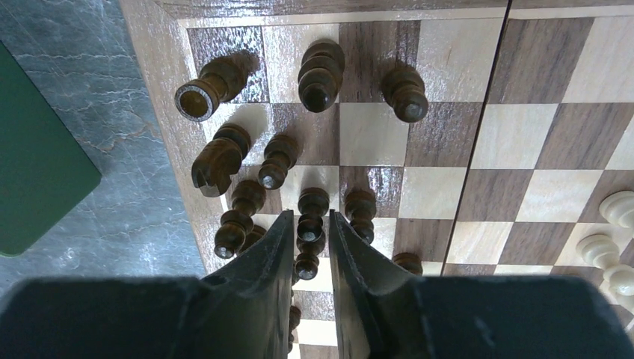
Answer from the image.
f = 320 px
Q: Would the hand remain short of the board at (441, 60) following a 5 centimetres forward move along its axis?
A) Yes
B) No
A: B
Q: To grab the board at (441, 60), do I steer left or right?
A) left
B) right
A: B
